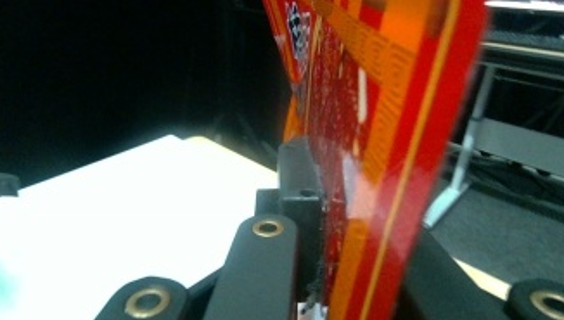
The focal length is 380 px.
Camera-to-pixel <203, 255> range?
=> 0.529 m
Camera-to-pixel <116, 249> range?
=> 0.530 m
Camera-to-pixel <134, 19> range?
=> 1.275 m
